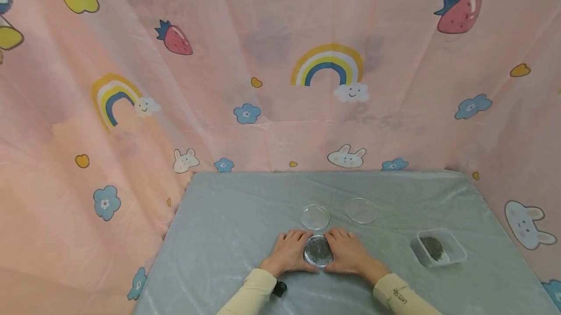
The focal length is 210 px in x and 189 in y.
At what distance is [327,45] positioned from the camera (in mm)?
497

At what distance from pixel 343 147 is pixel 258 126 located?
0.976 feet

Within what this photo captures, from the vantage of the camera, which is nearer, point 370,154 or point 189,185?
point 370,154

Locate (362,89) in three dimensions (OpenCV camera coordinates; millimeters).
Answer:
(238, -199, 563)

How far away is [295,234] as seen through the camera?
2.014 feet

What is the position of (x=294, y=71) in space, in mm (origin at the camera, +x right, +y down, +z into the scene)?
(58, -249, 552)

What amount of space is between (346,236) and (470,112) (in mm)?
507

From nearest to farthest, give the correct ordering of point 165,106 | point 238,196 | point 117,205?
point 117,205 < point 165,106 < point 238,196

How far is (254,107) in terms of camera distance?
65.8 cm

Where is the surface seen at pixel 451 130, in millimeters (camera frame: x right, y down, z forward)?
(529, -88, 627)

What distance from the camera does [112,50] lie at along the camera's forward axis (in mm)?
543

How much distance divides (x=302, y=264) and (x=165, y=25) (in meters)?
0.729

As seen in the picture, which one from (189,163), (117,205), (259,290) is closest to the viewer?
(259,290)

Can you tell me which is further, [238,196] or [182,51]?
[238,196]

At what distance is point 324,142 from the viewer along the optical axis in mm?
706

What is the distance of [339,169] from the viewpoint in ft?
2.577

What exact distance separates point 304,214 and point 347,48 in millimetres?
522

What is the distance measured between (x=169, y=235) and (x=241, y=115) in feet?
1.618

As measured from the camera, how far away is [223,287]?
1.875ft

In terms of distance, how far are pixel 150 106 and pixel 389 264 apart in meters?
0.844

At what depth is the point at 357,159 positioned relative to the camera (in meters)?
0.744

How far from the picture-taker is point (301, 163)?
79.6cm

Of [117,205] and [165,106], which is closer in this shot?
[117,205]
